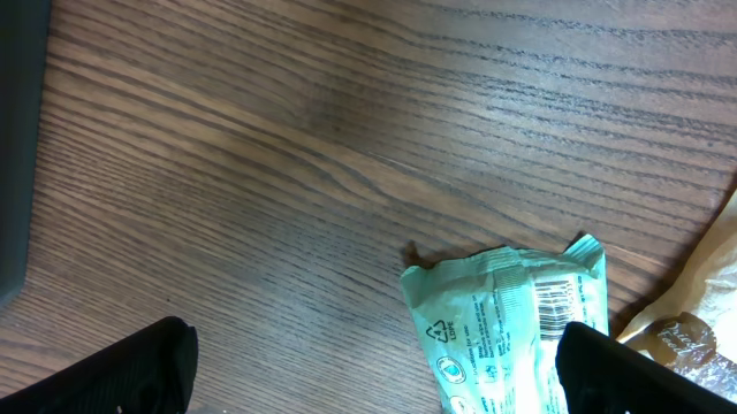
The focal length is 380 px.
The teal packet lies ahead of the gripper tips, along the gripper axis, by 4.4 centimeters.
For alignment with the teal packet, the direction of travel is right.
